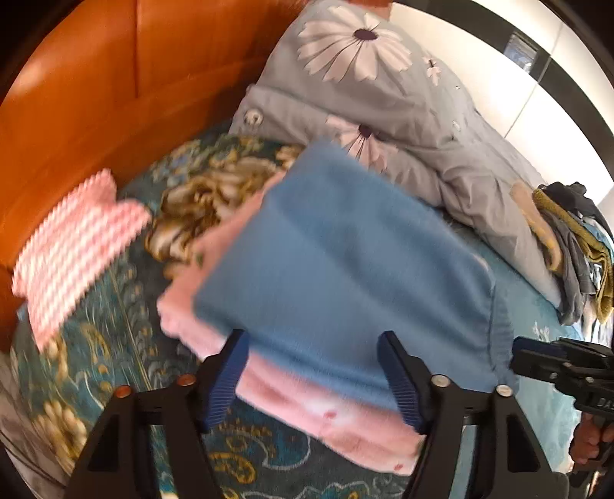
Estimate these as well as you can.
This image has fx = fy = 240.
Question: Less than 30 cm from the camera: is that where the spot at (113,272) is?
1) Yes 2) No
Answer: 1

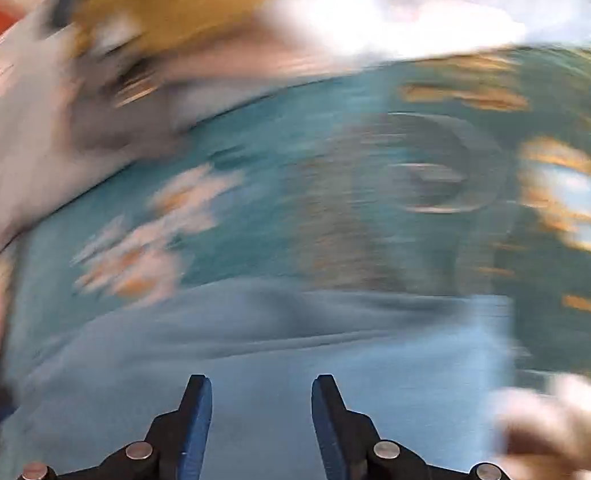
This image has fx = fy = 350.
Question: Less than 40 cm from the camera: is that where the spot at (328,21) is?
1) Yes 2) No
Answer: 1

